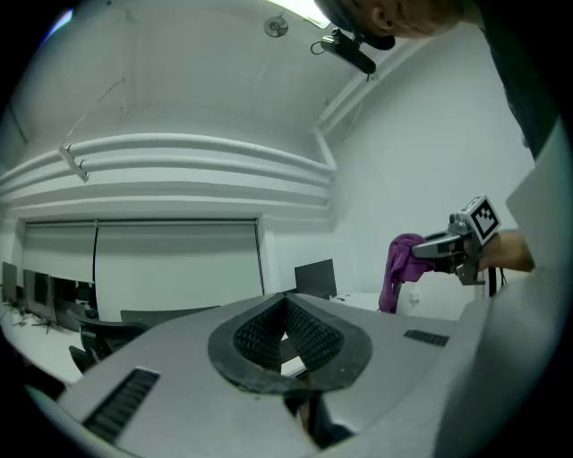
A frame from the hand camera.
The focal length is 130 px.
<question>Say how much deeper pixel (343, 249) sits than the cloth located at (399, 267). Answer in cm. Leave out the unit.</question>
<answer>147.6</answer>
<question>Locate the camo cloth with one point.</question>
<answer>not found</answer>
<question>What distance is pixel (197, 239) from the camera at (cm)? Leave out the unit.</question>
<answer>115.7</answer>
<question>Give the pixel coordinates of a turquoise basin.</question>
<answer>no turquoise basin visible</answer>
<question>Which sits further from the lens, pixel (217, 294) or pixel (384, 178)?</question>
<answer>pixel (384, 178)</answer>
